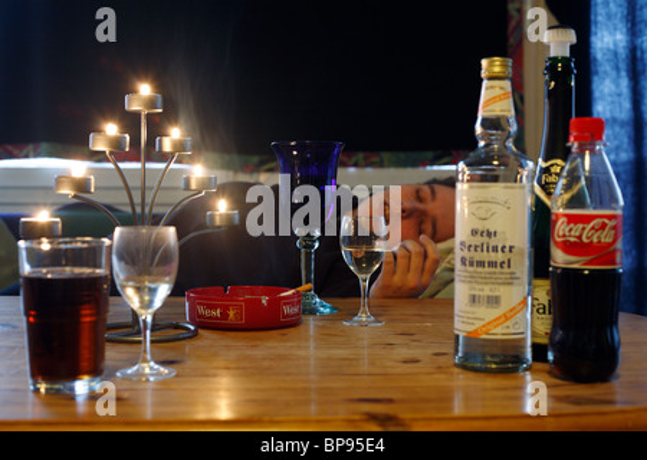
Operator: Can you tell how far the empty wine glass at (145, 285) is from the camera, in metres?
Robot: About 0.931 metres from the camera.
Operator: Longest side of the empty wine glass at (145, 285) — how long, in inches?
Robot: close to 5.2 inches
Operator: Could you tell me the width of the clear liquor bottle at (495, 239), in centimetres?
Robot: Roughly 6.5 centimetres.
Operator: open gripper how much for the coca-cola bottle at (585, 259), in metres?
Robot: About 0.059 metres, judging by the image.
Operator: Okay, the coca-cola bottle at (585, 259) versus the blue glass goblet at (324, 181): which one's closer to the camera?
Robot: The coca-cola bottle is closer to the camera.
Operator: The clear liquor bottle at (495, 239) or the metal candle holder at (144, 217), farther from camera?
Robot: I think the metal candle holder.
